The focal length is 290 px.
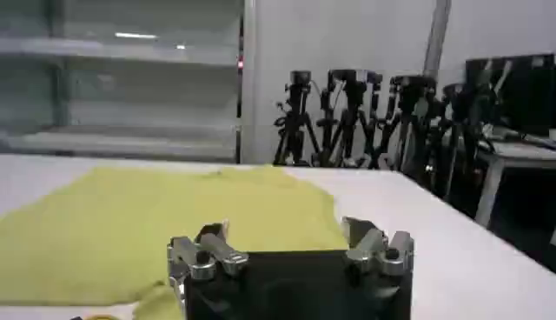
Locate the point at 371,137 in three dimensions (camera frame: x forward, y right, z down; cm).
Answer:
(142.2, 44.3, -13.7)

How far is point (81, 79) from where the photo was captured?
55.75 inches

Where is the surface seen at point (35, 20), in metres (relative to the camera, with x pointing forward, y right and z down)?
(1.264, -1.091, -0.641)

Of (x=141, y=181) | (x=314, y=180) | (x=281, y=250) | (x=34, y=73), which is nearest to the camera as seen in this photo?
(x=281, y=250)

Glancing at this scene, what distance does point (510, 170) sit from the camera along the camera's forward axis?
52.25 inches

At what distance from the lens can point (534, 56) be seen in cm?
126.8

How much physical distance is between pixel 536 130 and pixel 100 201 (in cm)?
172.9

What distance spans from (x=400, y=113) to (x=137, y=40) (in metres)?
1.343

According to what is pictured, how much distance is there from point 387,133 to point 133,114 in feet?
4.294

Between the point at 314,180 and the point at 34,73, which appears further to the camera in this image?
the point at 34,73

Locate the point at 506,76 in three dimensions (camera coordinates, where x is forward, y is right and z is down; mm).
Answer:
(1407, 1114, -441)

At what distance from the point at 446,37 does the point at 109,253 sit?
1.990 meters

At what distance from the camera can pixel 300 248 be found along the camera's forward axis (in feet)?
1.303

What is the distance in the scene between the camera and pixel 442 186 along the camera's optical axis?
1.366 meters

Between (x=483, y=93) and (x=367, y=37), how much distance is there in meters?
0.718

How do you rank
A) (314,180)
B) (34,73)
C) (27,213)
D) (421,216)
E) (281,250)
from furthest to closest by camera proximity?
(34,73) > (314,180) > (421,216) > (27,213) > (281,250)

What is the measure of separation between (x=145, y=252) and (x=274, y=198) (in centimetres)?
25.9

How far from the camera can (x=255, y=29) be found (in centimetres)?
158.1

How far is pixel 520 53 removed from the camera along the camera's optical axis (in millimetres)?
1739

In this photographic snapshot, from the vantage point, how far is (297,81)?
118.4 centimetres

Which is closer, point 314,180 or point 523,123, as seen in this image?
point 314,180

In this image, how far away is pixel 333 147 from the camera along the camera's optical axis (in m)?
1.364
